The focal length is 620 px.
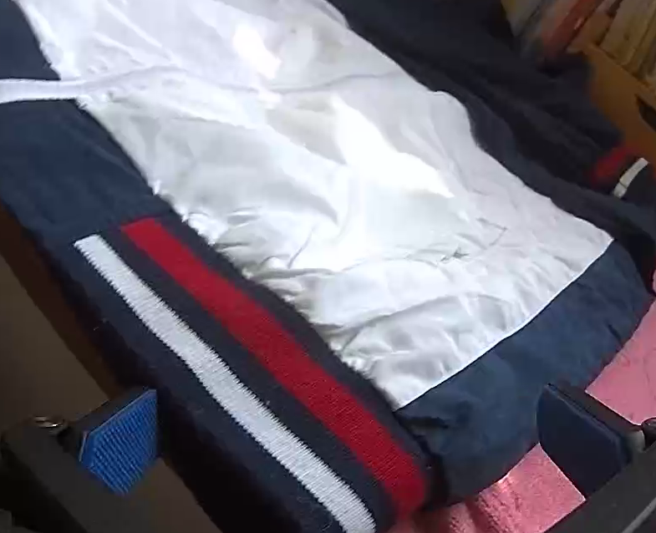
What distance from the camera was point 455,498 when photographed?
0.197 m

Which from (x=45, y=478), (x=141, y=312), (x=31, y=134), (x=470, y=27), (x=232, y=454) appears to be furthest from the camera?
(x=470, y=27)

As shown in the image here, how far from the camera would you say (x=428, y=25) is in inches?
21.80

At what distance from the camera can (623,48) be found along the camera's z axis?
0.664m

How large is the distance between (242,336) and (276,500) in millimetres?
53

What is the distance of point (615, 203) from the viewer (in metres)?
0.439

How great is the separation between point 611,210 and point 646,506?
1.315 ft

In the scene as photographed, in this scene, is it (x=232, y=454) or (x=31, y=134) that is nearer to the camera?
(x=232, y=454)

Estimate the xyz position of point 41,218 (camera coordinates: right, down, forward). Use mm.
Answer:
(-94, -15, 189)

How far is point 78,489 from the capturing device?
0.072 meters

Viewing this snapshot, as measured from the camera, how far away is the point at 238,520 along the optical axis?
15.8 centimetres

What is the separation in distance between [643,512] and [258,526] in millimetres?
114

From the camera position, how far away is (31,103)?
0.221m

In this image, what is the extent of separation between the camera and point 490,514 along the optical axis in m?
0.207

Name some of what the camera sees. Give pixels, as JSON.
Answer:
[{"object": "jacket", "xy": [277, 132]}]

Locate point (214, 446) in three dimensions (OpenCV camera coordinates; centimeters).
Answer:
(-3.0, 4.8, 16.0)

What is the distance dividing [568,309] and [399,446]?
171 millimetres

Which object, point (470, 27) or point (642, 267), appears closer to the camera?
point (642, 267)
